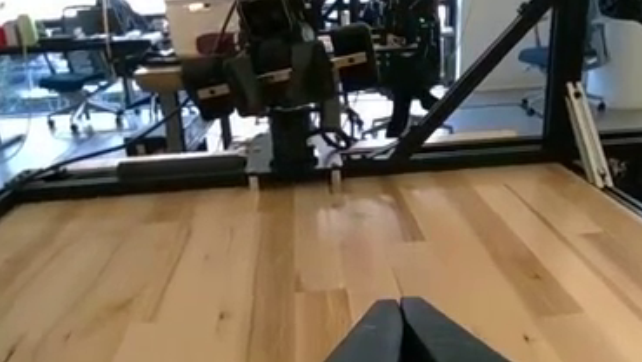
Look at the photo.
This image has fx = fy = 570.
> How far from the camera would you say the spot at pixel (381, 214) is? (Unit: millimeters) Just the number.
636
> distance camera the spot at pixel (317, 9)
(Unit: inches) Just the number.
25.4
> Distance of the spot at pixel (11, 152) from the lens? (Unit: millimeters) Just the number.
4450
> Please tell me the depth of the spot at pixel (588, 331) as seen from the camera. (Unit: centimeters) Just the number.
39.2
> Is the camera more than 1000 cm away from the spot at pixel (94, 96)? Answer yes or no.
No
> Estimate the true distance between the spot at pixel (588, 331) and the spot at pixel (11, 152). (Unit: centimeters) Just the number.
480.8
